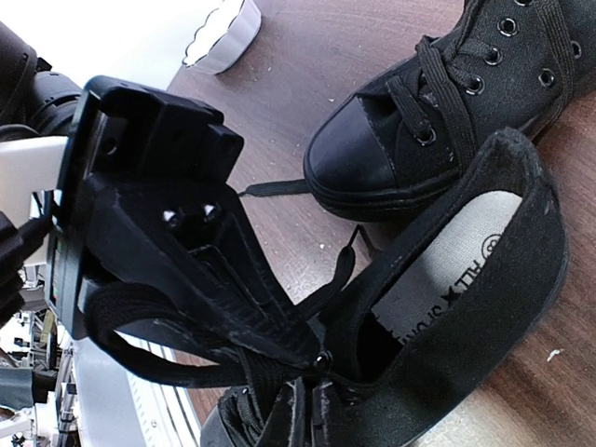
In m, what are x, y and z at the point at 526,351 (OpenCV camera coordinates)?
(0.100, 0.058, 0.109)

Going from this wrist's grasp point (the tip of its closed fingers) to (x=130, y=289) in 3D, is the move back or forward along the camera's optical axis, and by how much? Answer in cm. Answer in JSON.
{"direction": "back", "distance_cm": 2.0}

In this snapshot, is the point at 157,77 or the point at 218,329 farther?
the point at 157,77

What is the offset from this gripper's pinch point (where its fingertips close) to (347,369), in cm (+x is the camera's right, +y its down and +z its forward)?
(1.4, -0.5, 0.6)

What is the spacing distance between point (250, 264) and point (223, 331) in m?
0.03

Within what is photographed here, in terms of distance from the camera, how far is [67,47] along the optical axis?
1.527 feet

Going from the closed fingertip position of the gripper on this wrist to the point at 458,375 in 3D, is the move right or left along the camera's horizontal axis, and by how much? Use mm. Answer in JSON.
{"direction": "right", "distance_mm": 54}

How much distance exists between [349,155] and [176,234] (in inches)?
3.48

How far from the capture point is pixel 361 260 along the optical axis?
18.2 centimetres

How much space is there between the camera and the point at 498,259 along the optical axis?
0.257ft

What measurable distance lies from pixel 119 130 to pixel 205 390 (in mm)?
239

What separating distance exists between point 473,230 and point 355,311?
2.52 inches

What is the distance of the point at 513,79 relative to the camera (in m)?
0.10

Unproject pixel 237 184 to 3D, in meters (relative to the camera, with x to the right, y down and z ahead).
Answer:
(-0.060, -0.034, 0.289)

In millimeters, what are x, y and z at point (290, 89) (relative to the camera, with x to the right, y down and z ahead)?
(-12, -123, 279)

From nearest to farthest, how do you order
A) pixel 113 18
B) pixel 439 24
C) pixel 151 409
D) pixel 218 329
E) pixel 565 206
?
1. pixel 218 329
2. pixel 565 206
3. pixel 439 24
4. pixel 151 409
5. pixel 113 18

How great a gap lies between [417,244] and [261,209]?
174mm

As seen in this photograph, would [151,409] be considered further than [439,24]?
Yes

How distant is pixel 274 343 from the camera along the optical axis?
88 mm

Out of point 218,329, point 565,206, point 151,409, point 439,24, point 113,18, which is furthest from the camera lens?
point 113,18

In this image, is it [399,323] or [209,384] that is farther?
[399,323]

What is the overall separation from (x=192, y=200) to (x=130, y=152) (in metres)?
0.03

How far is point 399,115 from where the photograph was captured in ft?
0.45

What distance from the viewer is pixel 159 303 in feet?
0.26

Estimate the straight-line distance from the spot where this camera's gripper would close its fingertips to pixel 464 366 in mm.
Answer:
55

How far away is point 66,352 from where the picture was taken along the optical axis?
631 millimetres

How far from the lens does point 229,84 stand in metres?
0.38
